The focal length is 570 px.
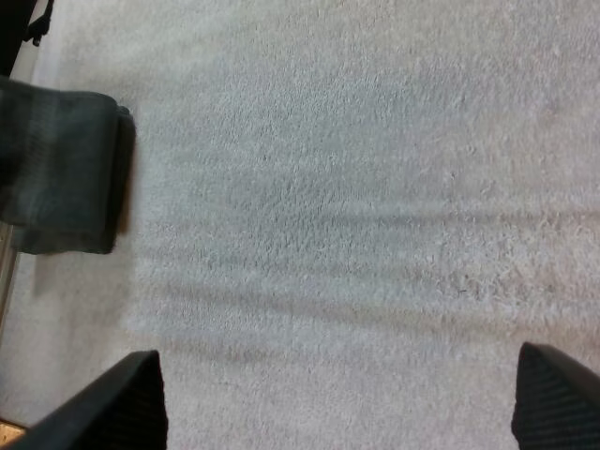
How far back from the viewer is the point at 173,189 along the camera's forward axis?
0.539 meters

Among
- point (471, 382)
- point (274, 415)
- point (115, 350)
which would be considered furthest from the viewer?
point (115, 350)

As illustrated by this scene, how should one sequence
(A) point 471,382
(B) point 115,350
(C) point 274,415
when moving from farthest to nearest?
(B) point 115,350
(C) point 274,415
(A) point 471,382

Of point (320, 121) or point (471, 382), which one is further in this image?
point (320, 121)

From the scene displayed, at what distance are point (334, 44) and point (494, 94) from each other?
148 millimetres

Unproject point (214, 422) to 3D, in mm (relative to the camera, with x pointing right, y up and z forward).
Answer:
(-72, -147, 446)

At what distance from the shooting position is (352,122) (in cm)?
43.6

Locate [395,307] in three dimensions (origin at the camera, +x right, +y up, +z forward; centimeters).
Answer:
(5.9, -5.0, 38.0)

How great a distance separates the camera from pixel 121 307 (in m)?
0.542

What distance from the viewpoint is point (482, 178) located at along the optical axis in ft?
1.203

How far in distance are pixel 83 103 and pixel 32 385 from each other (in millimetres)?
295

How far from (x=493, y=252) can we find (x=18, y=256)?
0.552 metres

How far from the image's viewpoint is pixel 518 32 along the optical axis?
37.6 cm

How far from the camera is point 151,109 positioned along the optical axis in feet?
1.930

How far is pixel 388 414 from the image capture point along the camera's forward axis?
36.7 cm

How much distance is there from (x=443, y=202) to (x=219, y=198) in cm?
20.7

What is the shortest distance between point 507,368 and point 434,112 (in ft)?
0.582

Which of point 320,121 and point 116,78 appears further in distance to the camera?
point 116,78

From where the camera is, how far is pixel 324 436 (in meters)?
0.389

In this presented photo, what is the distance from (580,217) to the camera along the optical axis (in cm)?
32.8

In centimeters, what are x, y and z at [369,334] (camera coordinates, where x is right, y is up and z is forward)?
(4.3, -6.8, 38.7)

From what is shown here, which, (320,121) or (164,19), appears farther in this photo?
(164,19)

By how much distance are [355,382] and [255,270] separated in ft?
0.411
